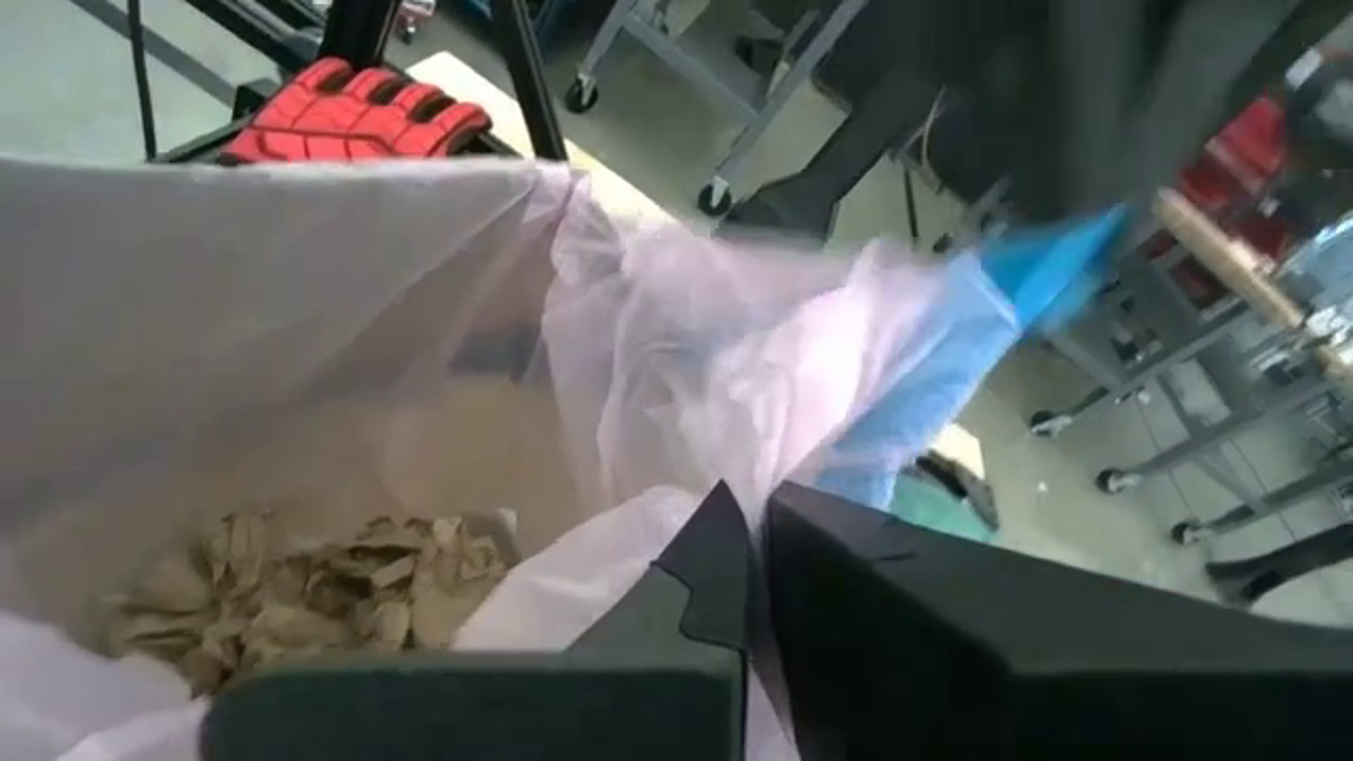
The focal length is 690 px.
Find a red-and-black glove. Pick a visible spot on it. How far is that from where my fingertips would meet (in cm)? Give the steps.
Where the fingertips would meet: at (745, 501), depth ≈ 10.9 cm
Red-and-black glove: at (345, 115), depth ≈ 46.3 cm
Forward = object depth − fingertip depth = 46.3 − 10.9 = 35.4 cm
Right of the fingertips ≈ -23.8 cm
Down from the fingertips ≈ -20.2 cm
Straight-line distance = √(forward² + right² + down²) = √(35.4² + (-23.8)² + (-20.2)²) = 47.2 cm
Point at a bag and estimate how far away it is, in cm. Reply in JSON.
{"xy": [491, 387], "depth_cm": 27.2}
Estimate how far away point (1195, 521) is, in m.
3.402
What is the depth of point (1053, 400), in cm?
343.0
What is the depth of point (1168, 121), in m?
0.120
